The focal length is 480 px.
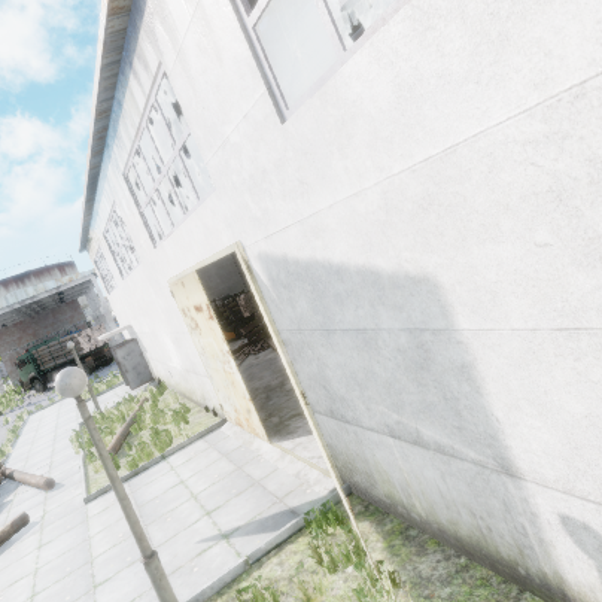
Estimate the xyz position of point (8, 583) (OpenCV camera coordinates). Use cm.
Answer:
(-545, 519, 882)

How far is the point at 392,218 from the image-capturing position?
4020mm

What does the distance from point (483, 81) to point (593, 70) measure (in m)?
0.61

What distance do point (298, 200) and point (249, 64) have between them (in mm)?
1502

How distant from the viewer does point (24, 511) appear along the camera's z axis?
1132 centimetres

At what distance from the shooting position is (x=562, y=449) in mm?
3623

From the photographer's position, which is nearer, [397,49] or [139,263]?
[397,49]

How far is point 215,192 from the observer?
7.00m

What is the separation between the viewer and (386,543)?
19.8ft

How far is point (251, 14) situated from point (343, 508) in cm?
639

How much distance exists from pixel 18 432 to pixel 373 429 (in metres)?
24.7

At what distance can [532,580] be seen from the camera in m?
4.59

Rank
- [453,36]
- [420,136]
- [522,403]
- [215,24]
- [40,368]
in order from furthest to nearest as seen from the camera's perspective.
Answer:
[40,368]
[215,24]
[522,403]
[420,136]
[453,36]

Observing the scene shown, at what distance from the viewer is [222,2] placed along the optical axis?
4.70m

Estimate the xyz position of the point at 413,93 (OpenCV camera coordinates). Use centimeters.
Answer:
(77, -145, 328)

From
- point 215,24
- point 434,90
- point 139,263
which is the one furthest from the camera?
point 139,263

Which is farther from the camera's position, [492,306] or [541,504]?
[541,504]

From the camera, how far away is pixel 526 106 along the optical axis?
2.71 meters

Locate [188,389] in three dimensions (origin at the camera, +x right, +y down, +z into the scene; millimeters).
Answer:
(-3841, 2912, 15987)

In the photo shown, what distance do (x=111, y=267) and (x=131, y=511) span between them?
17416mm

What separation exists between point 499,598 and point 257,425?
6.14m

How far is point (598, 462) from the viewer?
342cm

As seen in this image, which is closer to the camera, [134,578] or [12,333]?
[134,578]
